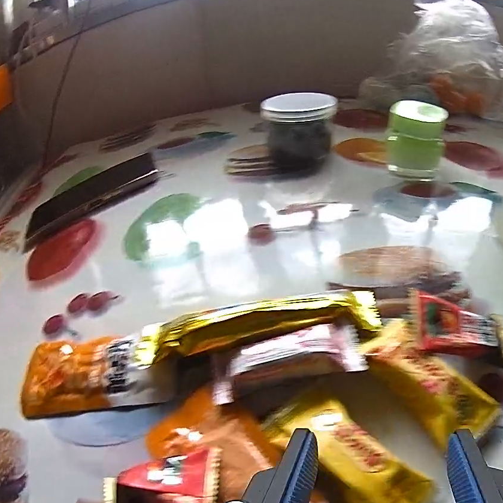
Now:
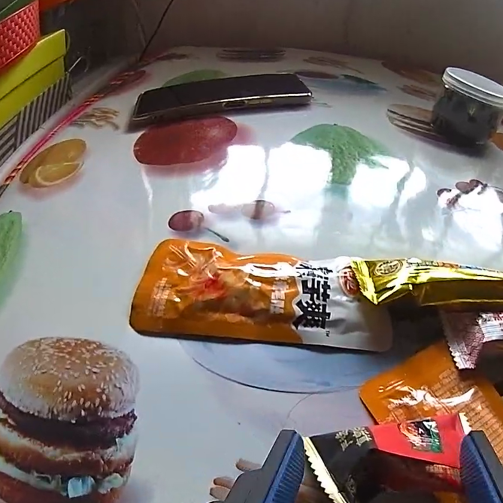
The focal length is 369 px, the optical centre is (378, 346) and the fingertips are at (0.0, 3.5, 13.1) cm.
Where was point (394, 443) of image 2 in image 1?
[137, 480]
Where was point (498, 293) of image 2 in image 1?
[252, 324]
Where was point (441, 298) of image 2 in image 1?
[204, 344]
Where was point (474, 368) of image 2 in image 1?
[233, 402]
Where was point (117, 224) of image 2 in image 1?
[15, 338]
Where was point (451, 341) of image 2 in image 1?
[216, 380]
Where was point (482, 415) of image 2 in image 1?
[238, 444]
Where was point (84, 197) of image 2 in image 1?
out of view
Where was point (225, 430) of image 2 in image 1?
[70, 479]
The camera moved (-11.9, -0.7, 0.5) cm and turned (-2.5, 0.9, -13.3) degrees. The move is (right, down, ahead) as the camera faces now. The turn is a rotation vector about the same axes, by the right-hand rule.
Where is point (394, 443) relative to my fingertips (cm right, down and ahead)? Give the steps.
Same point in image 1: (137, 480)
Lens distortion: too large to triangulate
Depth by eye ≈ 12.0 cm
Right of the camera = (x − centre x) × depth / focal length = (394 − 378) × 12.0 / 369 = 0.5 cm
Down from the camera = (y − centre y) × depth / focal length = (443 − 346) × 12.0 / 369 = 3.2 cm
From the fingertips = (right, down, depth) − fingertips = (0.5, 3.2, 12.0) − (0.0, 3.5, 13.1) = (0.5, -0.3, -1.1) cm
Between the fingers? yes
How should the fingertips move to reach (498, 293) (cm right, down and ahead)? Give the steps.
Same point in image 1: (252, 324)
Lens distortion: small
Corrected for the turn = (252, 324) rotated by (2.5, -0.9, 13.3) degrees = (255, 278)
Disparity in x = 255 − 498 = -243 px
Pixels from centre = 255 − 378 = -123 px
Depth = (focal length × move right − pixels from centre × move ahead) / disparity = (369 × (-11.9) − (-123) × 0.5) / (-243) = (-4391.1 − (-61.5)) / (-243) = -4329.6 / (-243) = 17.8 cm
Right of the camera ≈ 6.0 cm
Down from the camera ≈ -2.7 cm
From the fingertips = (right, down, depth) − fingertips = (6.0, -2.7, 17.8) − (0.0, 3.5, 13.1) = (6.0, -6.2, 4.7) cm
Between the fingers? no
